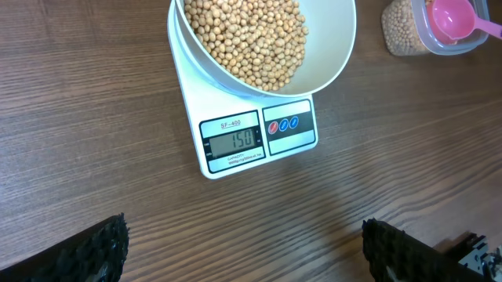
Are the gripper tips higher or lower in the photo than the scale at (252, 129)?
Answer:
Lower
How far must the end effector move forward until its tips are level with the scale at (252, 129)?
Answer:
18.6 cm
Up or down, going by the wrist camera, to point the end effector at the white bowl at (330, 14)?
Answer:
Up
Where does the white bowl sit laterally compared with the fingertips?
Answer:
8.0 cm right
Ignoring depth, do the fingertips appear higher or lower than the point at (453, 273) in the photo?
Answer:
Higher
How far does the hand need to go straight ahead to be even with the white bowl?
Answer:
21.6 cm
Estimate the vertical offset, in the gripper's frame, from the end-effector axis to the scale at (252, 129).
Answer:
3.9 cm down
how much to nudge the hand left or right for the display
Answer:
2.4 cm left
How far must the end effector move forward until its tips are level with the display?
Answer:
17.0 cm
